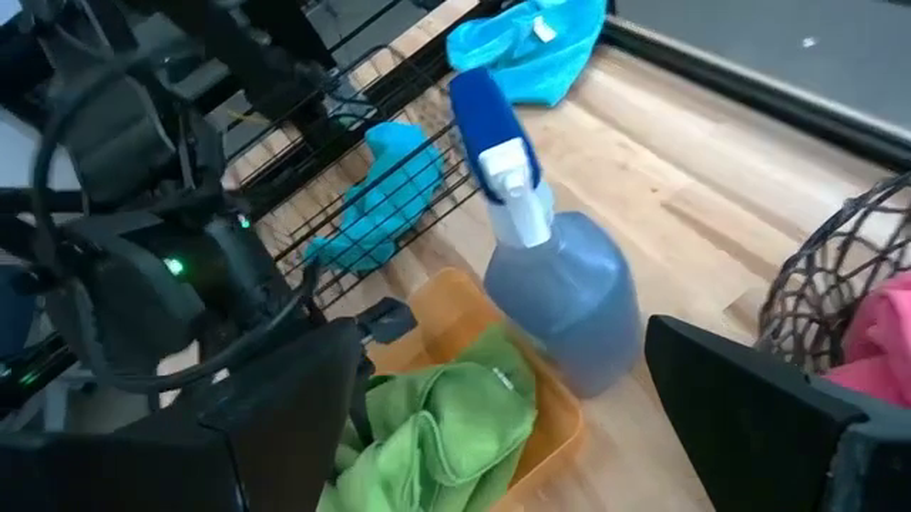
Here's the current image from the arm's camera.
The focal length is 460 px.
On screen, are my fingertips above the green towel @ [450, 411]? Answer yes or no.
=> yes
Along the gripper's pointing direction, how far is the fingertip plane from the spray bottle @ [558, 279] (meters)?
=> 0.175 meters
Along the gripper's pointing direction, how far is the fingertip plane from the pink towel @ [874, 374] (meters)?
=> 0.130 meters
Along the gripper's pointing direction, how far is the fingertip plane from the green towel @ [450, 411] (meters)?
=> 0.186 meters
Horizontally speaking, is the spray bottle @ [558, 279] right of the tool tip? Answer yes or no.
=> yes
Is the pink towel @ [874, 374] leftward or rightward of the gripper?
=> right
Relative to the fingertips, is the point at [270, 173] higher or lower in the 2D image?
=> higher
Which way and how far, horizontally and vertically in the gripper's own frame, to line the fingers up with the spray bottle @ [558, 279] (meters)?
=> 0.048 meters right and 0.060 meters down
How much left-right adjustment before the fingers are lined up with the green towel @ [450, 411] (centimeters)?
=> 2.2 centimeters left
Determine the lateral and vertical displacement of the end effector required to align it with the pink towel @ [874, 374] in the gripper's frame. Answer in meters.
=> 0.226 meters right and 0.101 meters down
